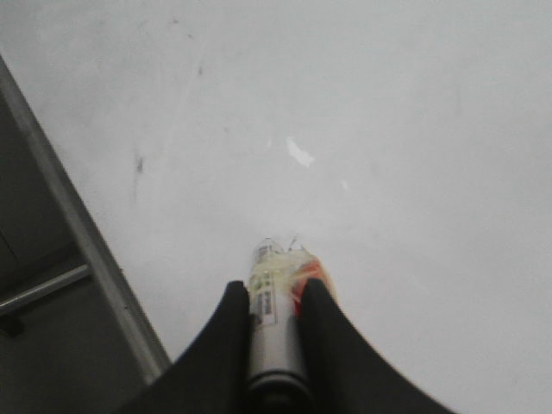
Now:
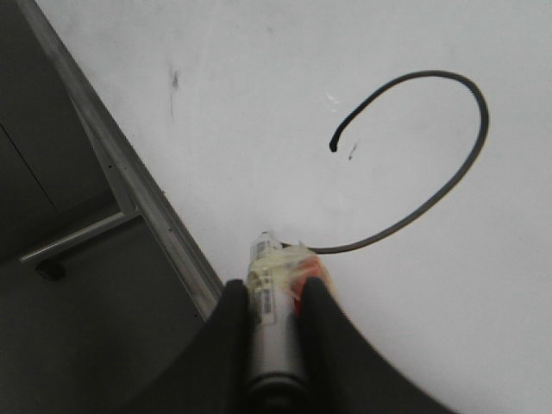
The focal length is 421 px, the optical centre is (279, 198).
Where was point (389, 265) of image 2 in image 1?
hidden
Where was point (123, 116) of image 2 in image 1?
[89, 194]
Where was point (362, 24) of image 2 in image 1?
[301, 136]
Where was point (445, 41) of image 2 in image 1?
[365, 159]
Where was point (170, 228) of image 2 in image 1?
[125, 306]
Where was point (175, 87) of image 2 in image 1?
[140, 171]
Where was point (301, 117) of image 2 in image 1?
[249, 210]
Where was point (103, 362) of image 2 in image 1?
out of view
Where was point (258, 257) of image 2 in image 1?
moved
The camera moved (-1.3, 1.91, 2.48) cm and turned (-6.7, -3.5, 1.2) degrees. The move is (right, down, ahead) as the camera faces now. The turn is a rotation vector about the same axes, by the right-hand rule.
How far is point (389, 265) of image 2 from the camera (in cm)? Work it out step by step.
Same point in image 1: hidden, so can't triangulate
Depth ≈ 17.1 cm
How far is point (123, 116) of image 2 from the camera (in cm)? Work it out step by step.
Same point in image 1: (89, 194)
Lens distortion: small
With the camera's turn undone = (89, 194) rotated by (6.7, 3.5, -1.2) degrees = (117, 149)
Disparity in y = 149 - 116 = 33 px
Pixels from centre = 149 - 198 = -49 px
Depth = (focal length · move down - pixels from centre · move ahead) / disparity = (421 · 1.91 - (-49) · 2.48) / 33 = (804.11 - (-121.52)) / 33 = 925.63 / 33 = 28.0 cm
